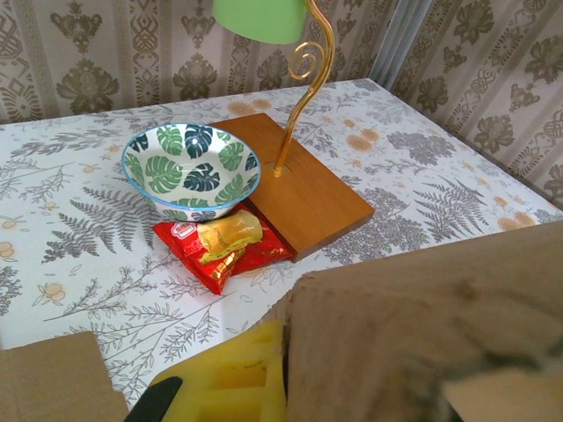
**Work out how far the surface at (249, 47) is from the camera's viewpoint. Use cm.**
Approximately 51.1 centimetres.

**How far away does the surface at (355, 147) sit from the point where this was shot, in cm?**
50.5 centimetres from the camera.

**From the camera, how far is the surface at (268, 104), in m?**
Somewhere near 0.534 metres.

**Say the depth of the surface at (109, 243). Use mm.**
Around 296 millimetres.

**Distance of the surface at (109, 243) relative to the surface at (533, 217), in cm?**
Just about 54.3 centimetres.

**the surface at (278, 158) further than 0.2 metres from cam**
yes

